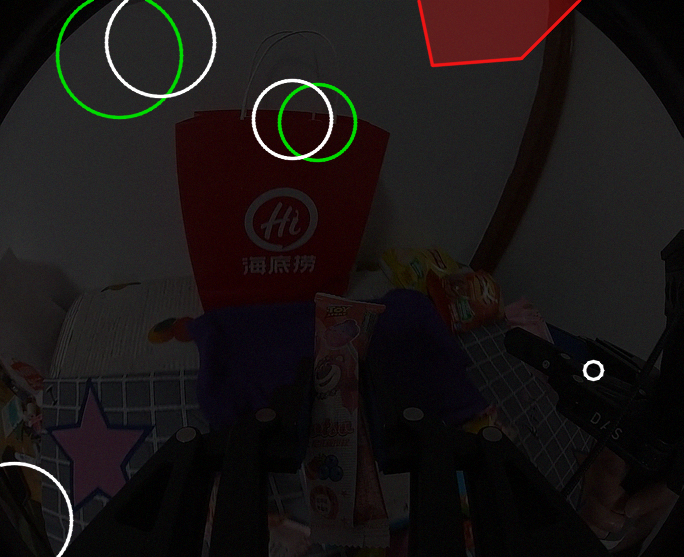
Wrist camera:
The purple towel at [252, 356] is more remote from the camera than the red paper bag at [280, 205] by 4.9 centimetres.
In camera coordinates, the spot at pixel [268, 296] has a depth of 36.2 centimetres.
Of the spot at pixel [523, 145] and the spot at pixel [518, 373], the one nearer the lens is the spot at pixel [518, 373].
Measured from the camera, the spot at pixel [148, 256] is 35.4 centimetres away.
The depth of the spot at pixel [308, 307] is 36.4 centimetres.
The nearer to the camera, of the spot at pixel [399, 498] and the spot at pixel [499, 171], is the spot at pixel [399, 498].
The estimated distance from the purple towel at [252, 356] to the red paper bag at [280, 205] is 18.7 centimetres.
